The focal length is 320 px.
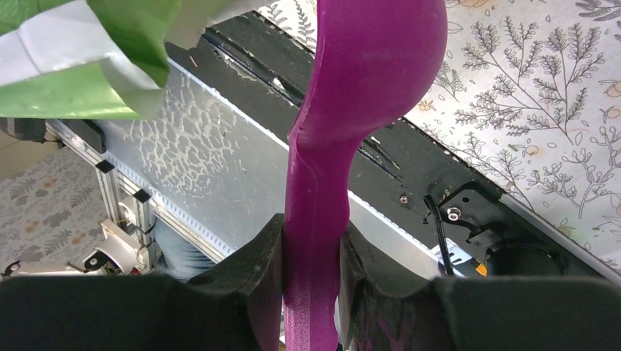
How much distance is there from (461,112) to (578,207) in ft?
0.431

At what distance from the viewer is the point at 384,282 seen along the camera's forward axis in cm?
6.9

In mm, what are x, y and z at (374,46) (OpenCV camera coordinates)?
(16, -36, 85)

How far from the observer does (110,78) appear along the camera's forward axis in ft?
0.272

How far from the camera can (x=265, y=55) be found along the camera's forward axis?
0.335m

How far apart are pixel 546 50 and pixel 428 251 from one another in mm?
246

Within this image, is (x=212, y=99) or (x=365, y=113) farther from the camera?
(x=212, y=99)

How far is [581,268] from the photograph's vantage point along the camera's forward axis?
0.299 metres

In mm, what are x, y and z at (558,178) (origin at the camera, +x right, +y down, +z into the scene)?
(209, -1, 267)

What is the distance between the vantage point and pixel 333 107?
0.095 metres

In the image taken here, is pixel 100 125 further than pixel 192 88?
Yes

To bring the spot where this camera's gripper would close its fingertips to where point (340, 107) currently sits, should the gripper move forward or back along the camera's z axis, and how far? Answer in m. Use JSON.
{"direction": "back", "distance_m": 0.054}

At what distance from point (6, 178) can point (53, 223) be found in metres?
0.408

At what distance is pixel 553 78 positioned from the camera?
0.748ft

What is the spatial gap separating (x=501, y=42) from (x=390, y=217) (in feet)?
0.705

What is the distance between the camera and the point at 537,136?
0.838ft

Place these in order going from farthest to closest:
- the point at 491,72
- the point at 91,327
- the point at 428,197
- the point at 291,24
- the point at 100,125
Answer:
the point at 100,125
the point at 428,197
the point at 291,24
the point at 491,72
the point at 91,327

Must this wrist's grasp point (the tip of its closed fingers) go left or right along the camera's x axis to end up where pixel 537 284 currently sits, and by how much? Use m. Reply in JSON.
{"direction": "right", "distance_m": 0.025}

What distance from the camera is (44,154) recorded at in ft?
6.416

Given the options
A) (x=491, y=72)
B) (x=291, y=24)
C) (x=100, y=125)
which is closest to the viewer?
(x=491, y=72)

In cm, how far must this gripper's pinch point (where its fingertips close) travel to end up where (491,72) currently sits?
19.7

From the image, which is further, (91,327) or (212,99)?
(212,99)

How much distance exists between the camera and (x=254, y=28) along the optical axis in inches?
12.68

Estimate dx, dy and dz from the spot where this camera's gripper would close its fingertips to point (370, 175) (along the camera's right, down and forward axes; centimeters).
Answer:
(6.5, -2.3, 20.8)

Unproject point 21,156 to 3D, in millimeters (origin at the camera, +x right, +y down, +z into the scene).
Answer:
(-1783, -141, 1912)

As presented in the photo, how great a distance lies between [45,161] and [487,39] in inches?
97.39
